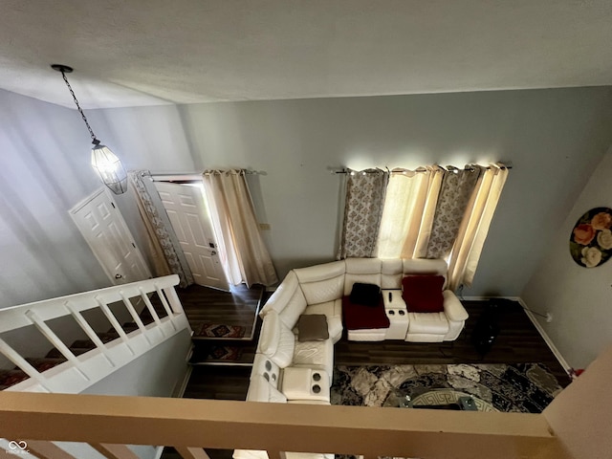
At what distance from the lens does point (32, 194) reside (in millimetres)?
2500

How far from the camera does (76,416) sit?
20.9 inches

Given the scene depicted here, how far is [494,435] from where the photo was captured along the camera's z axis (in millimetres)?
473

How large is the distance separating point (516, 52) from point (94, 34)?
226 centimetres

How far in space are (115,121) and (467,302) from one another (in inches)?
218

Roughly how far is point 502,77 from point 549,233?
2486mm

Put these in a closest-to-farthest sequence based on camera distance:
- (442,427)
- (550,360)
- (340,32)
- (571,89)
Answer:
(442,427)
(340,32)
(571,89)
(550,360)

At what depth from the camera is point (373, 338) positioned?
11.5 ft

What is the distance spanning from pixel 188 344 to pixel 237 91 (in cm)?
311

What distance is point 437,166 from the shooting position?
3094 mm

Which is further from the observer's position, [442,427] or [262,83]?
[262,83]

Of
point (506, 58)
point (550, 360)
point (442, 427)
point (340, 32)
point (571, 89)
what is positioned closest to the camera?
point (442, 427)

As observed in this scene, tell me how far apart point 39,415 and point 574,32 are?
8.06 ft

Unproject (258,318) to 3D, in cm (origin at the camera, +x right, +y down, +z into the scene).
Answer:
(-70, 132, 385)

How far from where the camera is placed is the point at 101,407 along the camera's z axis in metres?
0.53

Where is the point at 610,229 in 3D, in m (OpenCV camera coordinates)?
(3.25, 0.01, 2.79)

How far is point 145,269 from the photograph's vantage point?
412cm

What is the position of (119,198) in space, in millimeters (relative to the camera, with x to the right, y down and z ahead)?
(-2627, -437, 3678)

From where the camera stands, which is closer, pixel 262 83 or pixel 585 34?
pixel 585 34

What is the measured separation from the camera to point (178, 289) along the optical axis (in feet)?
14.4

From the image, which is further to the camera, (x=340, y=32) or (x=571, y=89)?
(x=571, y=89)

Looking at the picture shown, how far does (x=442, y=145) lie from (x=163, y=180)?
354cm

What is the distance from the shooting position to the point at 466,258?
362 cm
